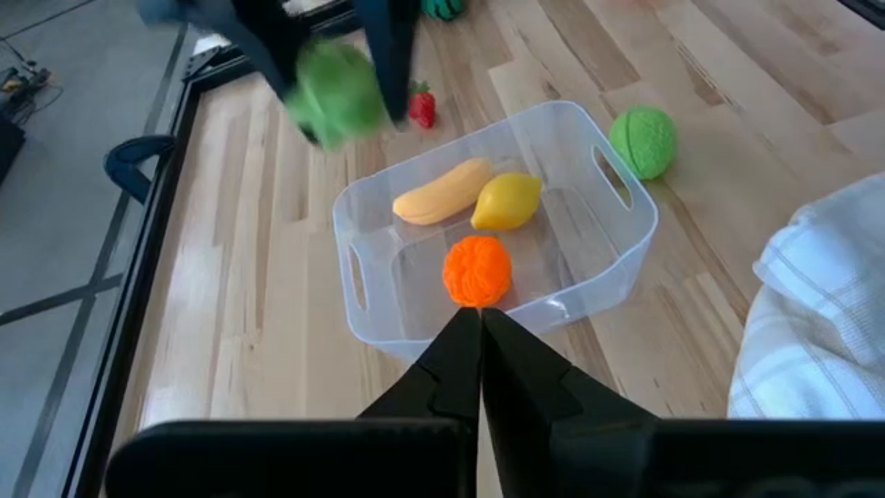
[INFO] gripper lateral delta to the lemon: right: 0.038 meters
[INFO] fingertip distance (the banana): 0.279 meters
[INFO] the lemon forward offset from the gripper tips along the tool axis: 0.254 meters
